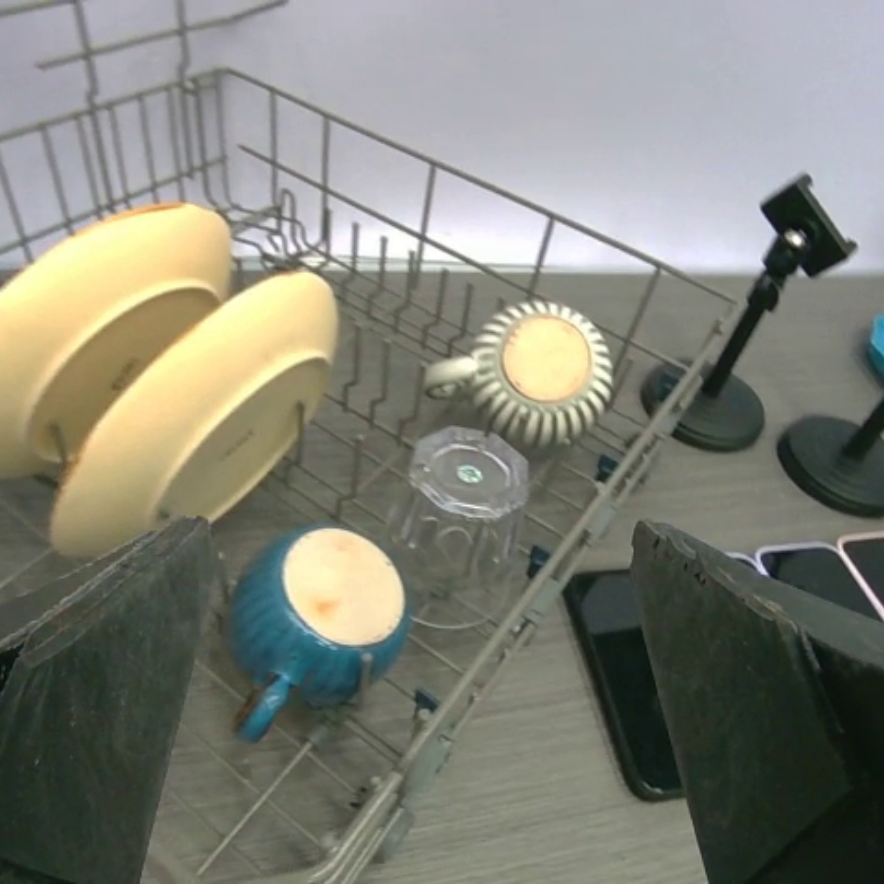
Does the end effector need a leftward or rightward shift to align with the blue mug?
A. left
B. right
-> A
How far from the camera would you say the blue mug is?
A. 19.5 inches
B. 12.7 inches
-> B
